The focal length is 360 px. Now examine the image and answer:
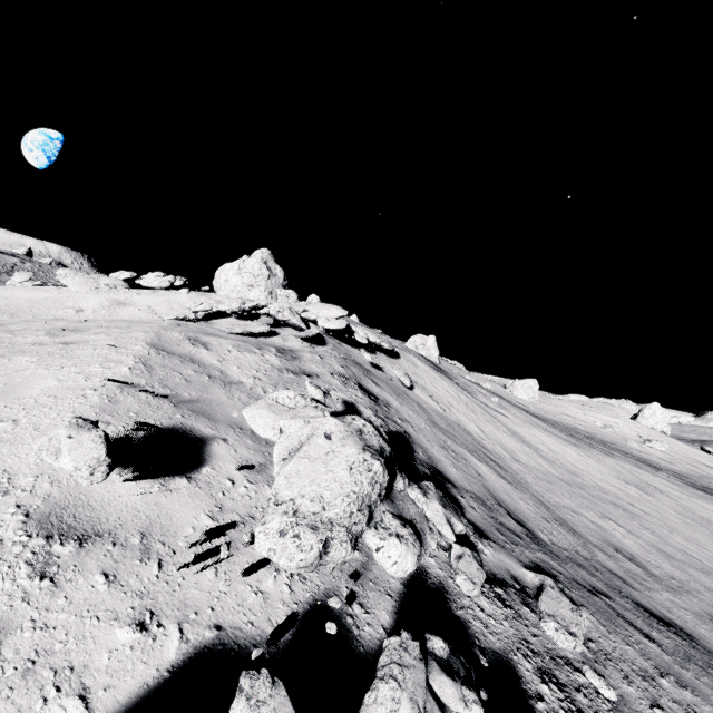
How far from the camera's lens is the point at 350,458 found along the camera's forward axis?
125 inches

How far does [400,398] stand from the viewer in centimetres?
923

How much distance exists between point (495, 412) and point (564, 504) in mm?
7800

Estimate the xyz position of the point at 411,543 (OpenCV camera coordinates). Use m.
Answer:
(0.47, 1.58, 3.02)

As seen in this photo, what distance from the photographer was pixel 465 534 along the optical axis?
4785 millimetres

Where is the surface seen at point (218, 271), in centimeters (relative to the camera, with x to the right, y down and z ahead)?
(-623, -386, 1614)

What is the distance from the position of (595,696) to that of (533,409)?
34.7m

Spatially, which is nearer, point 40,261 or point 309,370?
point 309,370

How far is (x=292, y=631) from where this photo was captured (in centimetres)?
252

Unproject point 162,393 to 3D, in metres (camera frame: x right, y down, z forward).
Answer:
(-2.53, 0.48, 4.63)

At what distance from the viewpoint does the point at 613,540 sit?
8.85 metres

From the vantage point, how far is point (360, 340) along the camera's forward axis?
484 inches

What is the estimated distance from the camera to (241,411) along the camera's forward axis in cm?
520

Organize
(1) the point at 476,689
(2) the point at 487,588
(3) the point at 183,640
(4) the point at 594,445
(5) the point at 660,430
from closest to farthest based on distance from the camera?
1. (3) the point at 183,640
2. (1) the point at 476,689
3. (2) the point at 487,588
4. (4) the point at 594,445
5. (5) the point at 660,430

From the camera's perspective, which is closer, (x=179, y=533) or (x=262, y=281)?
(x=179, y=533)

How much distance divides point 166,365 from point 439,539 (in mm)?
4633

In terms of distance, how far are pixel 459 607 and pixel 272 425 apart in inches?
101

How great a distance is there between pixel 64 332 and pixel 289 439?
5.79 meters

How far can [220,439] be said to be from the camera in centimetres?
418

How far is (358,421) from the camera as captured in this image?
12.7 ft

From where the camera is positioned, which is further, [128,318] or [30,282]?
[30,282]

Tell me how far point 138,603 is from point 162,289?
1638 cm

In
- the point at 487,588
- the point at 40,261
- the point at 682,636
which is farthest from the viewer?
the point at 40,261
